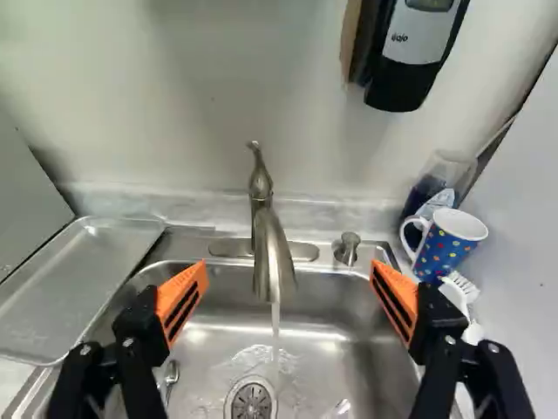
Farther one, the spoon @ column 172, row 375 or the blue dotted mug @ column 443, row 248?
The spoon

Compare the depth of the white brush @ column 462, row 288 and the faucet @ column 271, row 253. Which is farther?
The white brush

ok so the soap dispenser @ column 415, row 53 and the sink @ column 336, row 326, which one is further away from the camera in this shot
The sink

What's the blue dotted mug @ column 443, row 248's width, in centimetres? Round it.
14 cm

